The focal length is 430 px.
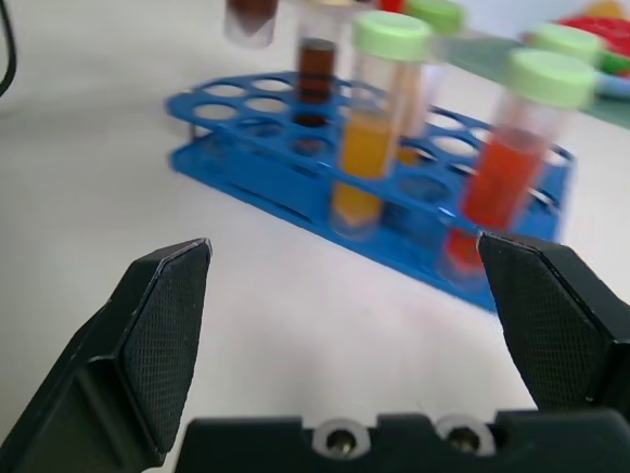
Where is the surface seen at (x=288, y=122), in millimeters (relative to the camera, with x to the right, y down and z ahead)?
(-17, -74, 280)

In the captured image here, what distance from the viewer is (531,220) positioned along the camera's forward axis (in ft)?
0.702

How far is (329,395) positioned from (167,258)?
0.381 feet

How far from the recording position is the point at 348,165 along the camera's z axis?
22.9 cm

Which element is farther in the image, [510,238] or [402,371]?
[402,371]

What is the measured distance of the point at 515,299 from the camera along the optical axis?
0.086 meters

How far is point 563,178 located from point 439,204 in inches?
3.53

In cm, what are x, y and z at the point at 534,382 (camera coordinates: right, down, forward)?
(4.0, 2.7, 7.8)

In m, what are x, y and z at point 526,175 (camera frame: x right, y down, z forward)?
(0.095, -0.028, 0.193)

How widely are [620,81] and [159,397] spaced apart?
592mm

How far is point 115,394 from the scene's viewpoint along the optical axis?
0.201ft

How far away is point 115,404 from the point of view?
0.202ft

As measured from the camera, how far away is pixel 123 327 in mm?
64

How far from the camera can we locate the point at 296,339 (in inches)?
7.69

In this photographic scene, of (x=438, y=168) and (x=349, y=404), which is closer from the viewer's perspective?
(x=349, y=404)

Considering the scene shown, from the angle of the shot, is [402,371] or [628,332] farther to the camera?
[402,371]

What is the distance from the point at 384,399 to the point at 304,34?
219 millimetres

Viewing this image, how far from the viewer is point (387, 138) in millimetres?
219

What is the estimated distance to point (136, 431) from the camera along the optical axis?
65 mm

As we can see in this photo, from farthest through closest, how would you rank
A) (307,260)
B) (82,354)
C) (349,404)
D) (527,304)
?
(307,260), (349,404), (527,304), (82,354)

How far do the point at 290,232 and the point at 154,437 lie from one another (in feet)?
0.622

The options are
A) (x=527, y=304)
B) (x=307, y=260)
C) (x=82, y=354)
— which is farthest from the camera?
(x=307, y=260)

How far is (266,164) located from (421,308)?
12.2 centimetres
